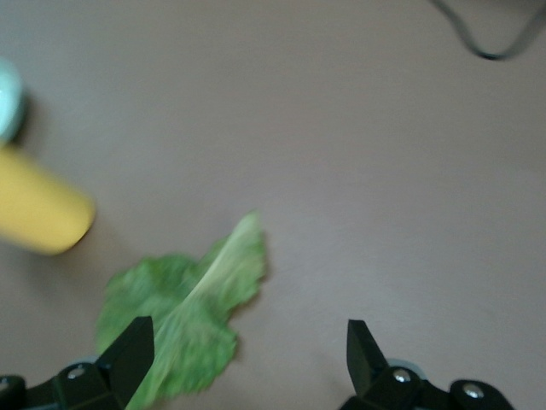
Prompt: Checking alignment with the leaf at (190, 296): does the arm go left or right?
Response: Left

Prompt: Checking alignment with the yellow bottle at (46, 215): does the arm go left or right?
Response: Left

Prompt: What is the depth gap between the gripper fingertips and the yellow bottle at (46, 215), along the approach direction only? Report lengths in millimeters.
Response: 120 millimeters

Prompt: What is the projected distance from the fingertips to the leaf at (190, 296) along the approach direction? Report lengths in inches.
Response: 3.6 inches

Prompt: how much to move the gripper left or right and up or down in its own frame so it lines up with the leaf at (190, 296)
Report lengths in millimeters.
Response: Left 54 millimeters, then down 22 millimeters

